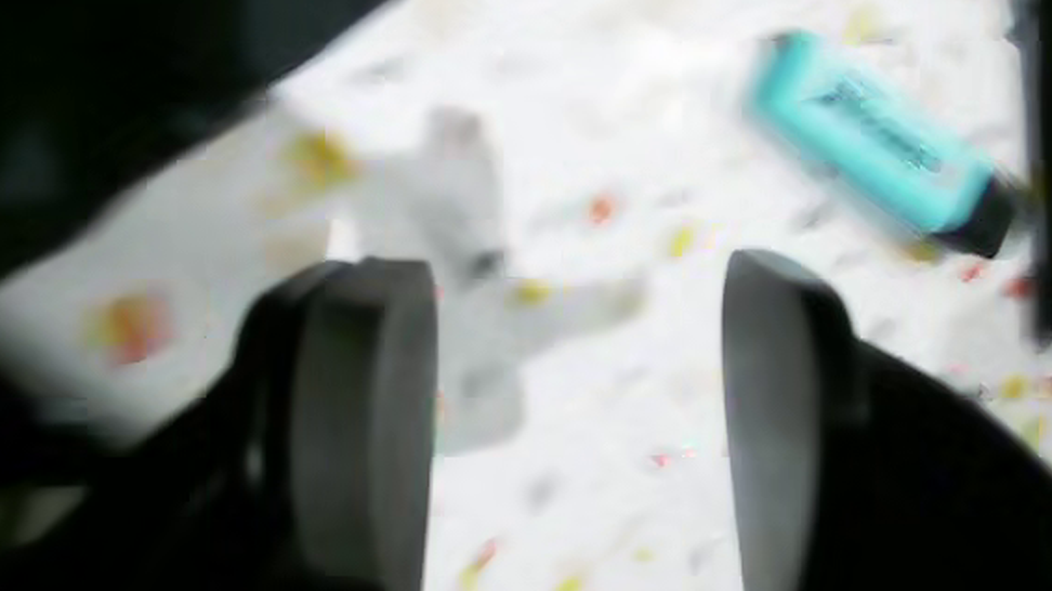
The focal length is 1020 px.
Can you tell how far the turquoise marker is from the camera (millimetres)? Tell me briefly. Answer: 247 millimetres or so.
Ignore everything else; how wide is the turquoise marker (millimetres)? Tell me briefly. Answer: About 25 millimetres, judging by the image.
